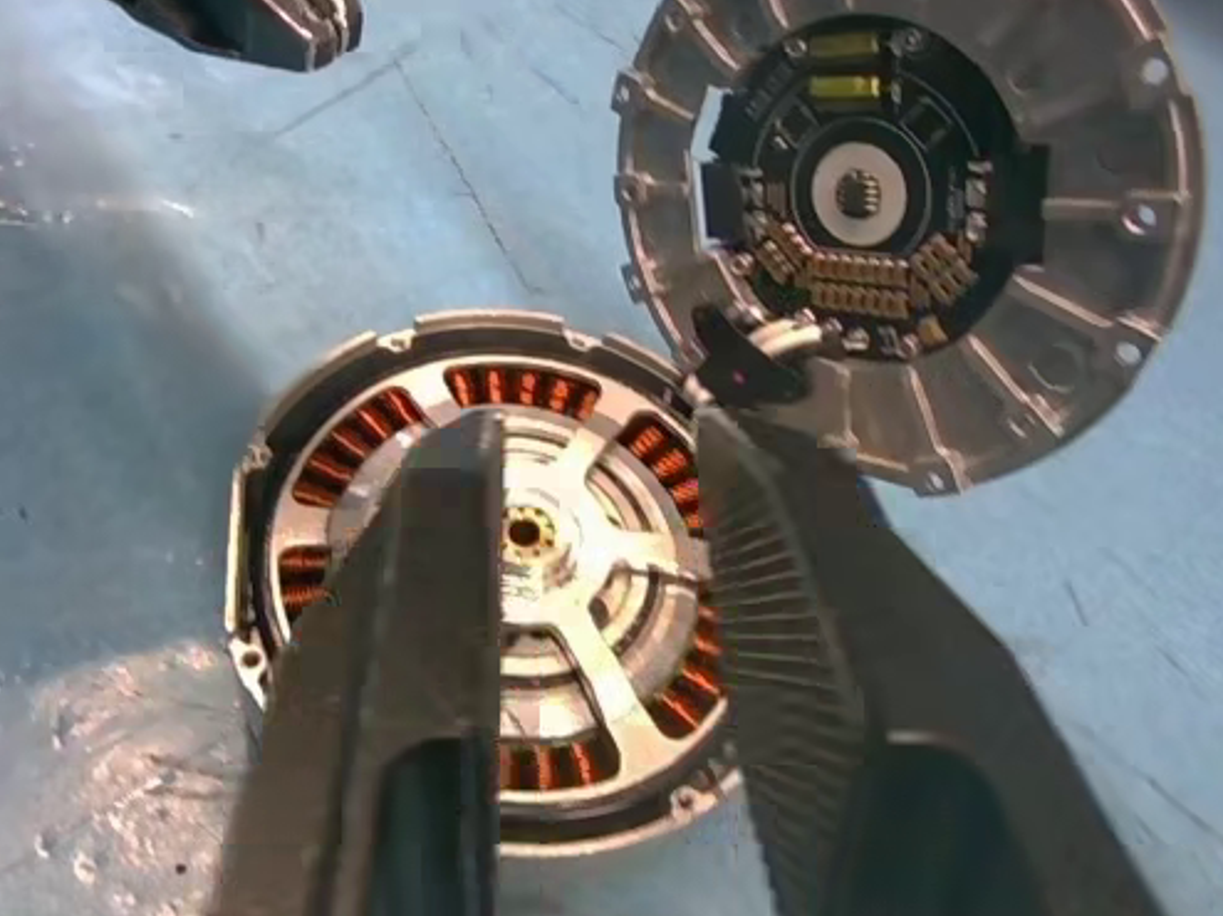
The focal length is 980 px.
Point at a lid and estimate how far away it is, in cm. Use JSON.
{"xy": [942, 157], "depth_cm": 13.5}
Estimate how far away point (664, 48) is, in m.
0.162
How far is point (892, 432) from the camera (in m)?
0.151
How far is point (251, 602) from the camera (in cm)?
14.9
